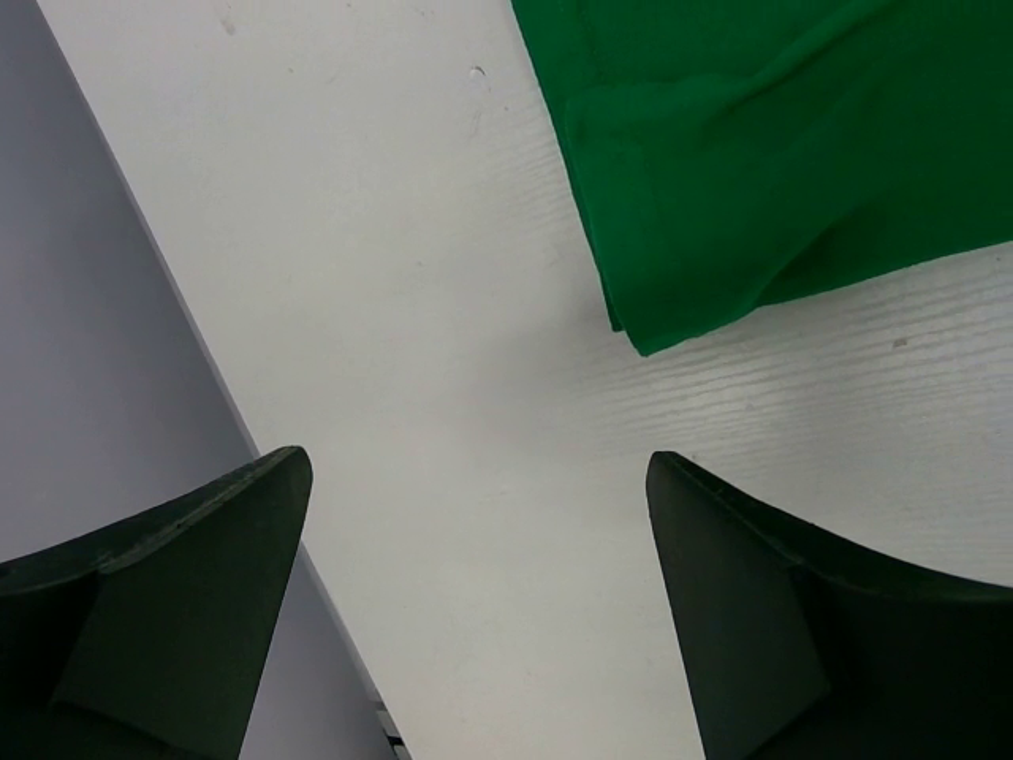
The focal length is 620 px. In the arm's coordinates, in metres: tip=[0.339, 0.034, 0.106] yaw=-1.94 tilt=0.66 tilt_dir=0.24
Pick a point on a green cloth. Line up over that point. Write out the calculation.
Green cloth: at (771, 151)
Where the gripper would land: (587, 358)
Offset right in the picture: about 0.053 m
Offset up in the picture: about 0.071 m
Picture right, in the arm's axes = (cos(yaw), sin(yaw)) = (cos(-1.94), sin(-1.94)) = (-0.361, -0.933)
Picture up, in the arm's axes = (-sin(yaw), cos(yaw)) = (0.933, -0.361)
Move = offset right * picture right + offset up * picture up = 0.053 * (-0.361, -0.933) + 0.071 * (0.933, -0.361) = (0.047, -0.075) m
New position = tip + move = (0.339, 0.034) + (0.047, -0.075) = (0.386, -0.041) m
Distance to move = sqrt(0.047^2 + (-0.075)^2) = 0.089 m
Lined up before the move (within 0.02 m)? 0.089 >= 0.02, so no
